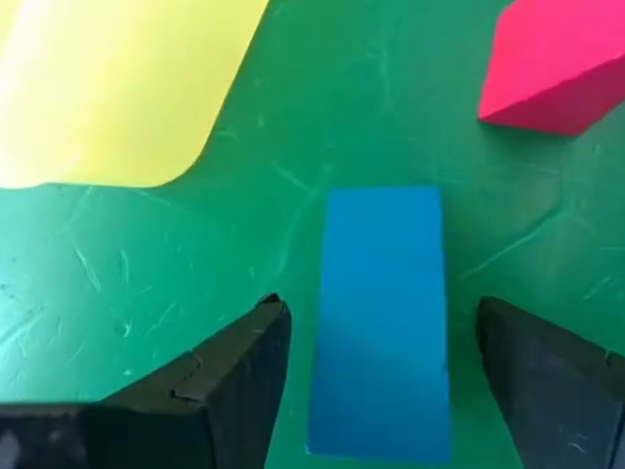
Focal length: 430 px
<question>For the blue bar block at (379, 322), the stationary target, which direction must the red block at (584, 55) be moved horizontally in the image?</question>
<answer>left</answer>
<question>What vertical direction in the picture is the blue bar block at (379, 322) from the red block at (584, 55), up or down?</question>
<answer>down</answer>
